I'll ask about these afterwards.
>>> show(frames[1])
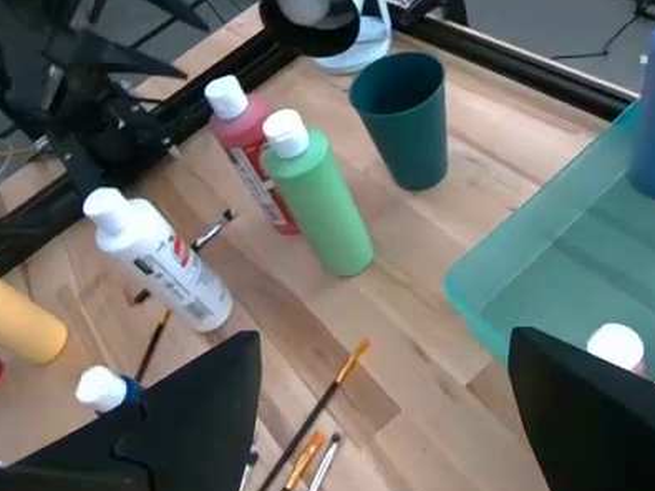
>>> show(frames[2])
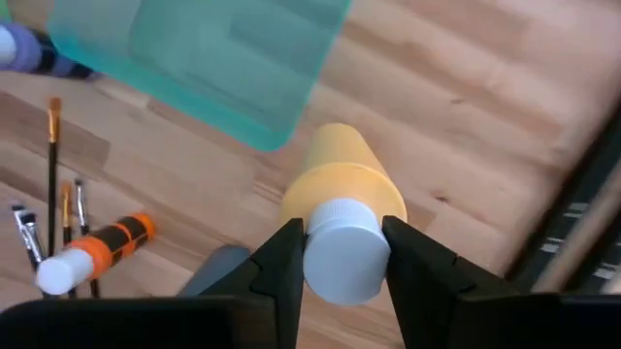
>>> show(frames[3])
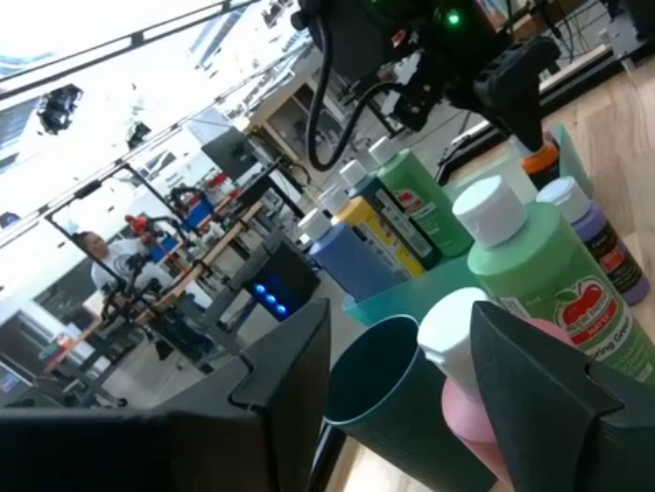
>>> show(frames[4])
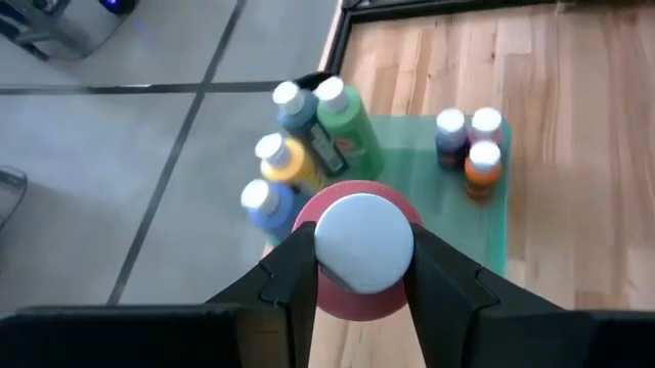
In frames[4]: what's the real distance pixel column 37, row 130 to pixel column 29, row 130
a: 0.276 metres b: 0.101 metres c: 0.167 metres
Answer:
b
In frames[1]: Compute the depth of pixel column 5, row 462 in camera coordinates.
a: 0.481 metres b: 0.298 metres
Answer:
a
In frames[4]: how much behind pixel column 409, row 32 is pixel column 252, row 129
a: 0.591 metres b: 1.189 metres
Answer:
b
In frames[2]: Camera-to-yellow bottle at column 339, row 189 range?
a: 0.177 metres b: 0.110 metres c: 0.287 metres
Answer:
b
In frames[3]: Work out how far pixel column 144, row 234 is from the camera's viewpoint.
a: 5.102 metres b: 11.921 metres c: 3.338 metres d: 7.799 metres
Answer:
c
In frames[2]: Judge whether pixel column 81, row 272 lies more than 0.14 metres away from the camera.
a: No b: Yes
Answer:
b
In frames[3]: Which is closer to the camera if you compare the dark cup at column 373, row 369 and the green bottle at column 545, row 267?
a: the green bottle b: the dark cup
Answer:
a
